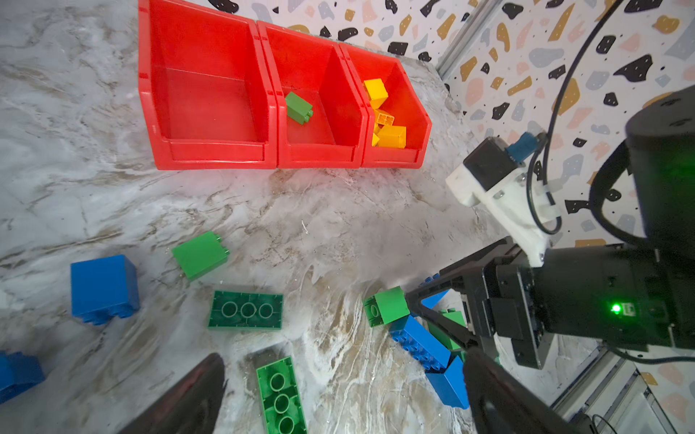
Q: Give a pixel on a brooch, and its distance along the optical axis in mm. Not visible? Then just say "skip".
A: skip
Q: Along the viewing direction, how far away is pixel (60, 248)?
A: Roughly 209mm
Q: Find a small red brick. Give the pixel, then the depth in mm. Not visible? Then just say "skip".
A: skip
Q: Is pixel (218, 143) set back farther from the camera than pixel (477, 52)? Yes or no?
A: No
